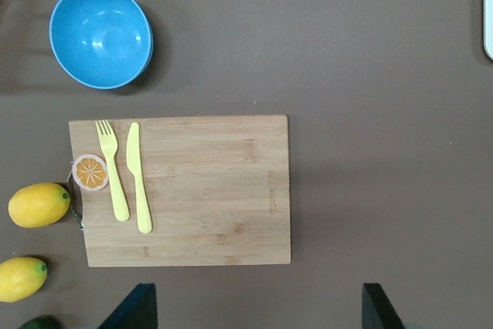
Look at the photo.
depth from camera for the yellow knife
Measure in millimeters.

526

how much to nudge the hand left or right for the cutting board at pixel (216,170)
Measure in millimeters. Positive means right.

-90

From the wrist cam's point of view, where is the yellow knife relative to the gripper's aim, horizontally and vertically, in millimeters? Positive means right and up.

[-214, 37]

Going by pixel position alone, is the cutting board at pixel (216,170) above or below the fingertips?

above

